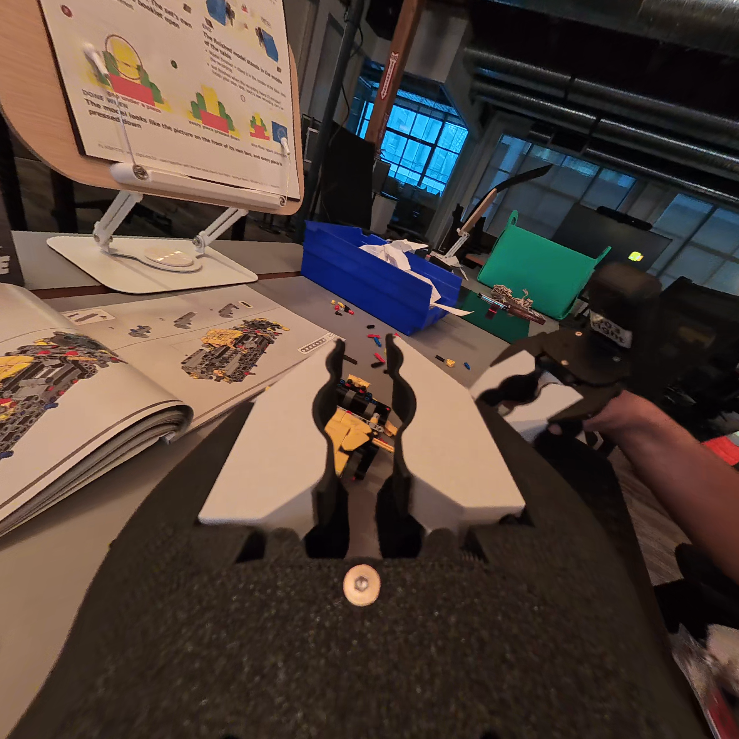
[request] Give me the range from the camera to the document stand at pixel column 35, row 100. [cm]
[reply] 24.3 centimeters.
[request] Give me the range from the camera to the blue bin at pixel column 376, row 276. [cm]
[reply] 54.7 centimeters.
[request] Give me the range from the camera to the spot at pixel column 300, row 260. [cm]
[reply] 71.4 centimeters.
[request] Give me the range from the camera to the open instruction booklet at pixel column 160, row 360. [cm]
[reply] 28.8 centimeters.
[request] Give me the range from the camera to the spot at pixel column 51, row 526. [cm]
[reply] 16.4 centimeters.
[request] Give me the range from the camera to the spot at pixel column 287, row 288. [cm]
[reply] 54.9 centimeters.
